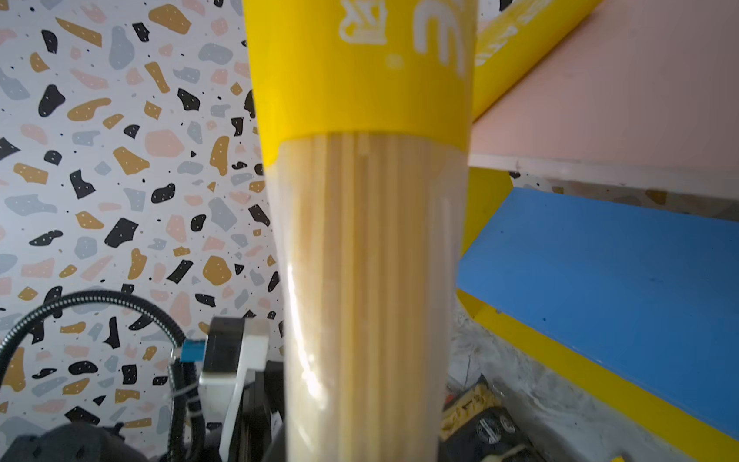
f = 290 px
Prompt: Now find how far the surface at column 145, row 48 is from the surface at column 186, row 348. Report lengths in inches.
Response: 21.6in

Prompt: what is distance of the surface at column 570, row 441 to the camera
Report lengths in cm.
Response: 40.1cm

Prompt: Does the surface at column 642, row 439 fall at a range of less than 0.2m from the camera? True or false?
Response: false

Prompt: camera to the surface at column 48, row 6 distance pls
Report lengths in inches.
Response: 16.9in

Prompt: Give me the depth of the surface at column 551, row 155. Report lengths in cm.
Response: 17.0cm

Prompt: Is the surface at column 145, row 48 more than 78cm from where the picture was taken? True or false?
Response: false

